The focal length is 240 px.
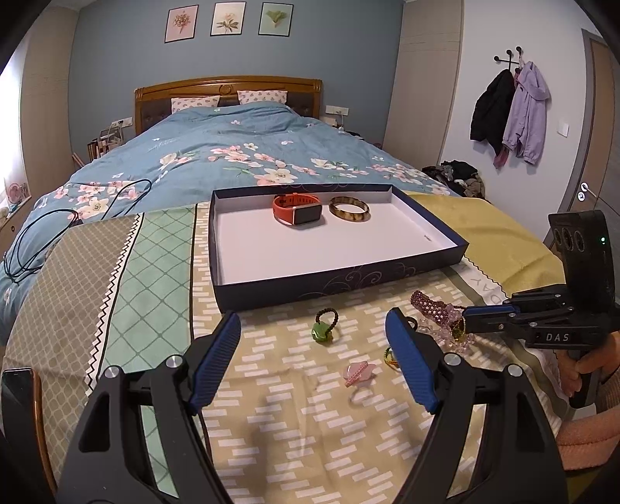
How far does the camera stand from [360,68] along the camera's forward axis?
6.371 ft

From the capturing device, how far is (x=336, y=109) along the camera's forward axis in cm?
217.5

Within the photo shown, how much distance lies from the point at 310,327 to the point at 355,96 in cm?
262.6

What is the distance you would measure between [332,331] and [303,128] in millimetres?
1687

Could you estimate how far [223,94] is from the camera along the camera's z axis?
1681 millimetres

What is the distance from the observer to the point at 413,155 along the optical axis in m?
2.120

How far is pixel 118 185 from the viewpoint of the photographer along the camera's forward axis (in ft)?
2.007

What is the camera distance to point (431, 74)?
62.38 inches

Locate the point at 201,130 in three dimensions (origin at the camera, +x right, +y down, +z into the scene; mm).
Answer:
(-603, -647, 1078)

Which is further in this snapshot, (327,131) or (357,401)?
(327,131)

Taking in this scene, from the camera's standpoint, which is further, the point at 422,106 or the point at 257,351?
the point at 422,106

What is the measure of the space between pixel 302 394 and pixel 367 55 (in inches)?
110.88

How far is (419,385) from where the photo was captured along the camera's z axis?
2.74 inches

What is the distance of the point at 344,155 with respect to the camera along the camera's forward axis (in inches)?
40.62

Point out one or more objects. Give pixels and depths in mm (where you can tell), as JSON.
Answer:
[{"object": "tortoiseshell bangle", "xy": [350, 209]}, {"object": "dark blue box", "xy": [341, 279], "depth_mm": 204}, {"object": "orange smartwatch", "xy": [298, 209], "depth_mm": 287}, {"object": "black cable", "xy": [39, 232]}, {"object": "blue flowered quilt", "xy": [233, 155]}, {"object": "phone", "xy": [16, 392]}]

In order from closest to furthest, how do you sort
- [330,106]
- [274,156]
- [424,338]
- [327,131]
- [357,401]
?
[424,338], [357,401], [274,156], [327,131], [330,106]

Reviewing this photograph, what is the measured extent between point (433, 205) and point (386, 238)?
0.199m

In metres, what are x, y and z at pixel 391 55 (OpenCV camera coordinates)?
(0.871, -2.164, 1.887)
